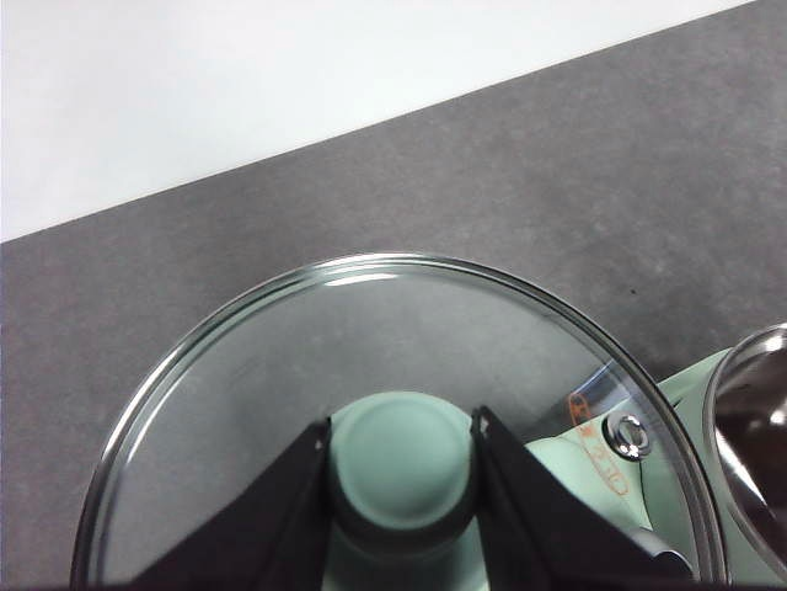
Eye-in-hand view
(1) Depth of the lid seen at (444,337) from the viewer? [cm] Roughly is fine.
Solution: 17 centimeters.
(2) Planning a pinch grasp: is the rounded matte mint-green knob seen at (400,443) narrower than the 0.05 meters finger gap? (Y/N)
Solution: Y.
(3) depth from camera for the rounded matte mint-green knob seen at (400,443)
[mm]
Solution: 104 millimeters.
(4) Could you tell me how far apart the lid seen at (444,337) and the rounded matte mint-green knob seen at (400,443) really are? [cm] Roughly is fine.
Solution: 7 centimeters.
